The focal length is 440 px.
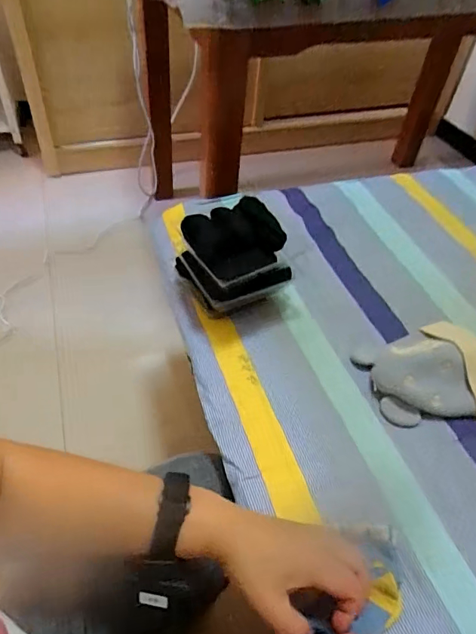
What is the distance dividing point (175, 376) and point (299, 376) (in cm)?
96.8

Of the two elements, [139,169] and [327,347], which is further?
[139,169]

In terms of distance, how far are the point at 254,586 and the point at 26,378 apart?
128.0 cm

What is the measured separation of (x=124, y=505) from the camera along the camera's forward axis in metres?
0.352

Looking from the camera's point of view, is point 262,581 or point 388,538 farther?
point 388,538

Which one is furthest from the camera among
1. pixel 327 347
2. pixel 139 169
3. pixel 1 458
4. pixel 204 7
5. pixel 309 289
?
pixel 139 169

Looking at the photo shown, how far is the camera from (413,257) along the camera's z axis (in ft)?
2.631

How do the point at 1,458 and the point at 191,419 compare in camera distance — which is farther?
the point at 191,419

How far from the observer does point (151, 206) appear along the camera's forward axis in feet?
5.264

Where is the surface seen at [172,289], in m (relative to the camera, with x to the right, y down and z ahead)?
(-0.104, -0.040, 0.684)

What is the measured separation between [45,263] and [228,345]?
1.054 m

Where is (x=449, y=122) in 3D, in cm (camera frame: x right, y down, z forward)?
(91.2, -83.8, 207.6)

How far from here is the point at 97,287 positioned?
1.447 meters

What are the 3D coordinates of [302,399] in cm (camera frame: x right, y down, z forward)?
(7.8, 10.3, 54.6)

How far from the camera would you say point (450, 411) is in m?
0.526

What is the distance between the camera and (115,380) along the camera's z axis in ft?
4.830

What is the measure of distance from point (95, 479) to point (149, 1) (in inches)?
47.47

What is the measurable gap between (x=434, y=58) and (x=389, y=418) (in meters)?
1.454

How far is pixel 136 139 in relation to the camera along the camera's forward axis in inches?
73.80

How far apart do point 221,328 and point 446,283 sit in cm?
42.2

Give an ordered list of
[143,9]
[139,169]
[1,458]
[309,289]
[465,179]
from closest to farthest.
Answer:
1. [1,458]
2. [309,289]
3. [465,179]
4. [143,9]
5. [139,169]

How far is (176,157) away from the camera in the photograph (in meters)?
2.042

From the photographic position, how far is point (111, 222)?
63.38 inches
